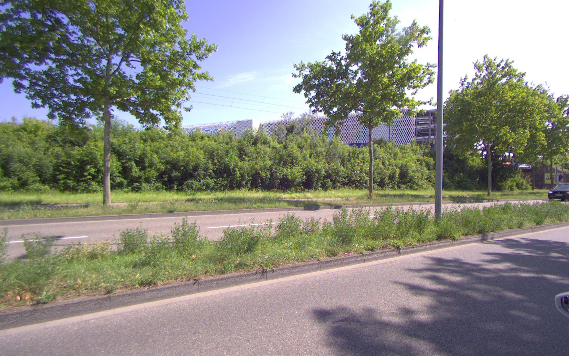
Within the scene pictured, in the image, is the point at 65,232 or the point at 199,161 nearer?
the point at 65,232

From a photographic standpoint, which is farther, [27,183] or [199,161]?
[199,161]

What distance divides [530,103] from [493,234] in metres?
21.4

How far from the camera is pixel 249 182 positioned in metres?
26.7

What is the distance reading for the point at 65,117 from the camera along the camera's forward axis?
13.9m

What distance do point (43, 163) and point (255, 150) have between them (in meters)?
16.9

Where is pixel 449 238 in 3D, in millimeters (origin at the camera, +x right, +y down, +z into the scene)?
(3830, 1314, 6853)

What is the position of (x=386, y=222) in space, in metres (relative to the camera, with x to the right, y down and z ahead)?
(2.28, 0.93, 6.68)

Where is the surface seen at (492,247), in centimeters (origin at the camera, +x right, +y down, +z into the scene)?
(464, 145, 657)

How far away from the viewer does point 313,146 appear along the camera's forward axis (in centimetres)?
3669

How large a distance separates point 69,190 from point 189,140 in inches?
476

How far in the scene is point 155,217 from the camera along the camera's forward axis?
10280 millimetres

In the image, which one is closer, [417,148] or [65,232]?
[65,232]

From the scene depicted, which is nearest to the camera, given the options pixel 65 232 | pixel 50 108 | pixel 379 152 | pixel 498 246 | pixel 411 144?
pixel 498 246

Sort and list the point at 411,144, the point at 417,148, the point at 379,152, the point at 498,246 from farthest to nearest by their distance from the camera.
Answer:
the point at 417,148, the point at 411,144, the point at 379,152, the point at 498,246

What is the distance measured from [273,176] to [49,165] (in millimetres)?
16913

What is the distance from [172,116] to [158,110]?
29.8 inches

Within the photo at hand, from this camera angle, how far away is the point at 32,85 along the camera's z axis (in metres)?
12.5

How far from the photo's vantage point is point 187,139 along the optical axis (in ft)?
97.9

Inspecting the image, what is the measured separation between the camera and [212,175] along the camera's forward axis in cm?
2538

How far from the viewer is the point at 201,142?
29453 millimetres

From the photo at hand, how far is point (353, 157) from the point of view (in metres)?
37.2

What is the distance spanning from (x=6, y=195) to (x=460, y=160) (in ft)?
186
